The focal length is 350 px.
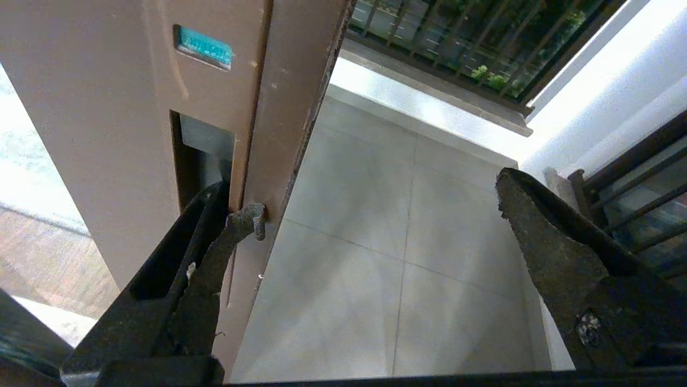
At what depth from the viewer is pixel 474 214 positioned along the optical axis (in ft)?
4.892

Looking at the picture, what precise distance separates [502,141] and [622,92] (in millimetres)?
540

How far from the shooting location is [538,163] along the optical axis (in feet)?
5.266

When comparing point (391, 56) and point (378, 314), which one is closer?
point (378, 314)

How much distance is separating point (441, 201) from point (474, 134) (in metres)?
0.482

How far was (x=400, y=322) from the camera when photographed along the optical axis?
1182mm

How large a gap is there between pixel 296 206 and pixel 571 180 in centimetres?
114.2

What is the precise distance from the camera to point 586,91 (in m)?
1.376

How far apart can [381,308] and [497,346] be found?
464 millimetres

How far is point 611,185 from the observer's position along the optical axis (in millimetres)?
1294

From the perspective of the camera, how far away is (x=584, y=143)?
1.384 meters

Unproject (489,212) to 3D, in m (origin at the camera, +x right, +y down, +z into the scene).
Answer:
(0.633, 0.077, 1.525)

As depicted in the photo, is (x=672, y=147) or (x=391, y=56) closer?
(x=672, y=147)

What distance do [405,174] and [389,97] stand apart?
0.445 meters

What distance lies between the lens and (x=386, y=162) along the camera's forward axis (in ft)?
4.879

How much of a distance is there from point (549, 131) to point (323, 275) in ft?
3.937

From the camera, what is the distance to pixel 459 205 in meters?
1.488

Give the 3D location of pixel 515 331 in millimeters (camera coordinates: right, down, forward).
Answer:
(638, 513, 1292)

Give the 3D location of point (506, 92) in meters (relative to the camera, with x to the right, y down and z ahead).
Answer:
(0.777, -0.497, 1.666)

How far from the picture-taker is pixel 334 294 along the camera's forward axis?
1.151 meters
